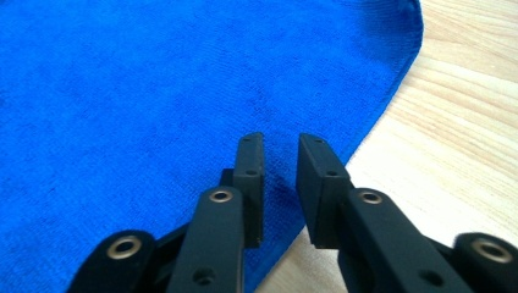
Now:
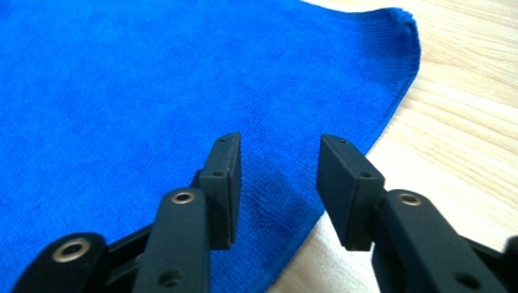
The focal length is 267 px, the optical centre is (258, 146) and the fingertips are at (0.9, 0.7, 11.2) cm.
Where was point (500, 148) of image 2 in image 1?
[500, 122]
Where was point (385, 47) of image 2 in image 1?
[387, 24]
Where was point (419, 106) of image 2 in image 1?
[421, 84]
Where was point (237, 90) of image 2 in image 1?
[241, 72]
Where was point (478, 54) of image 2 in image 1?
[479, 30]
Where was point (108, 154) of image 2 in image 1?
[117, 137]
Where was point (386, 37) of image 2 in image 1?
[388, 14]
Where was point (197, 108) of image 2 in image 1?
[202, 89]
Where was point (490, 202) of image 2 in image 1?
[489, 173]
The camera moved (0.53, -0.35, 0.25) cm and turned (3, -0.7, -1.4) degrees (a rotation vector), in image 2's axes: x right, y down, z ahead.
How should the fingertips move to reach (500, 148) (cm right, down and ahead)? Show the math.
Same point in image 1: (500, 122)
Lens distortion: small
Without the rotation = (500, 122) rotated by (-3, 0.7, 1.4) degrees = (506, 142)
Parallax in x = 506 − 500 = 6 px, too small to triangulate
Estimated depth ≈ 14.0 cm
Right of the camera = (x − centre x) × depth ÷ focal length = (500 − 258) × 14.0 ÷ 267 = 12.7 cm
Down from the camera = (y − centre y) × depth ÷ focal length = (148 − 146) × 14.0 ÷ 267 = 0.1 cm
Offset = (right, down, depth) − fingertips = (12.7, 0.1, 14.0) − (0.9, 0.7, 11.2) = (11.8, -0.6, 2.8) cm
Between the fingers? no
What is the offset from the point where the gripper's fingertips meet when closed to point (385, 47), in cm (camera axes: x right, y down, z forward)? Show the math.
Same point in image 1: (387, 24)
Lens distortion: small
Without the rotation = (387, 24) rotated by (-3, 0.7, 1.4) degrees = (391, 43)
Parallax in x = 391 − 385 = 6 px, too small to triangulate
Estimated depth ≈ 17.1 cm
Right of the camera = (x − centre x) × depth ÷ focal length = (385 − 258) × 17.1 ÷ 267 = 8.1 cm
Down from the camera = (y − centre y) × depth ÷ focal length = (47 − 146) × 17.1 ÷ 267 = -6.3 cm
Offset = (right, down, depth) − fingertips = (8.1, -6.3, 17.1) − (0.9, 0.7, 11.2) = (7.2, -7.0, 5.9) cm
Between the fingers? no
